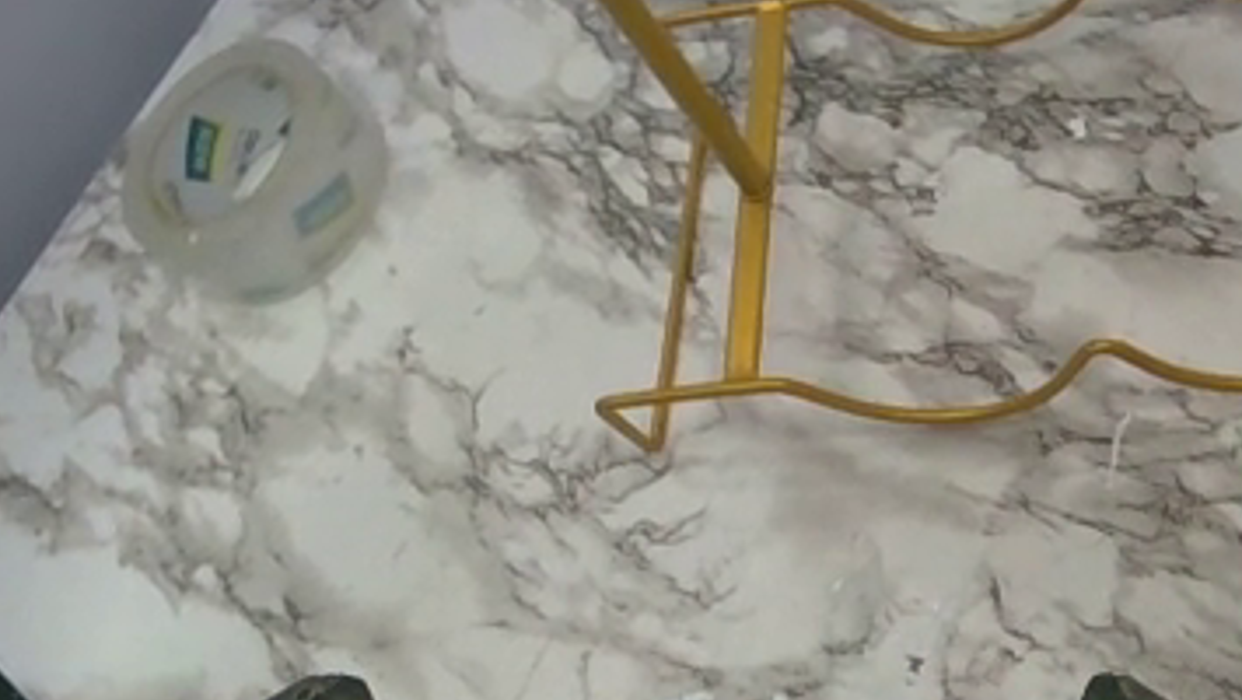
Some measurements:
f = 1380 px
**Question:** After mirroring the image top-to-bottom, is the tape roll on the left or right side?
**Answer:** Left

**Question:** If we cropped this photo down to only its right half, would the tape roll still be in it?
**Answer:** No

